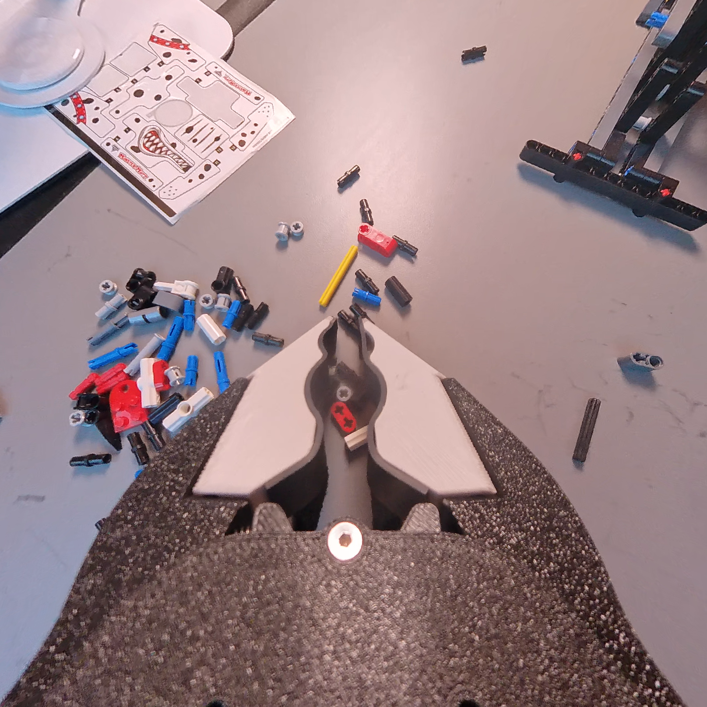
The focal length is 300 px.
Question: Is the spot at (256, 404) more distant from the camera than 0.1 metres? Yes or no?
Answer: No

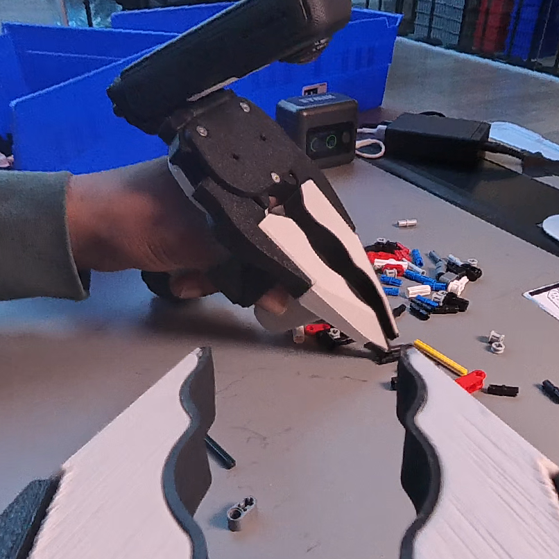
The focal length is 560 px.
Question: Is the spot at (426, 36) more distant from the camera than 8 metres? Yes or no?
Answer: No

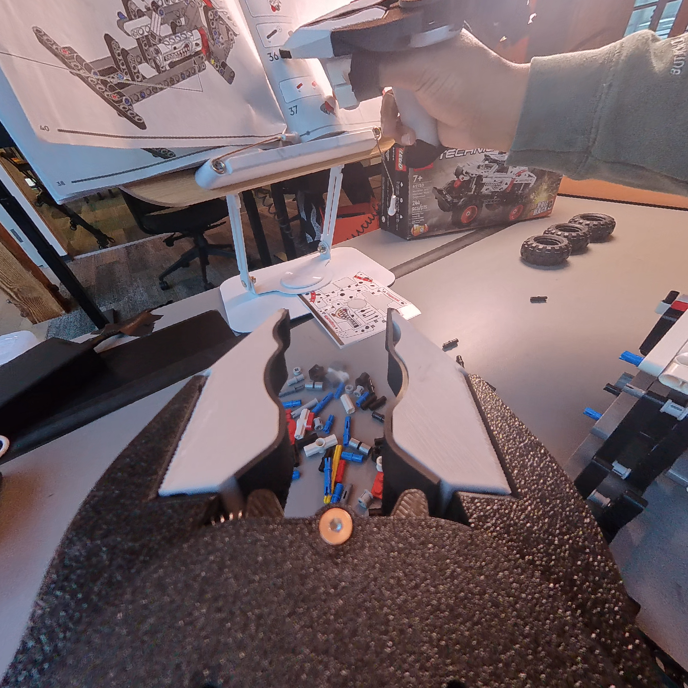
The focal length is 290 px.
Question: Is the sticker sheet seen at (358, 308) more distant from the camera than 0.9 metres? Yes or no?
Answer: No

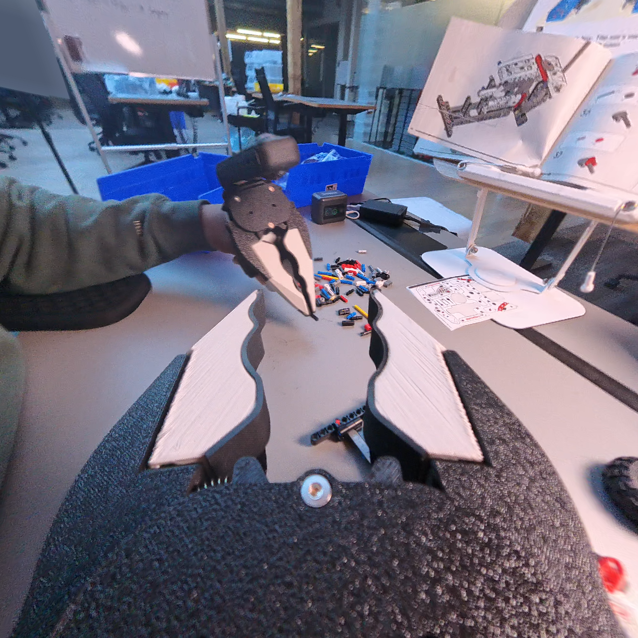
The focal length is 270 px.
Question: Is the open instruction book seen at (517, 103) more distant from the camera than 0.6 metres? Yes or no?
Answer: No

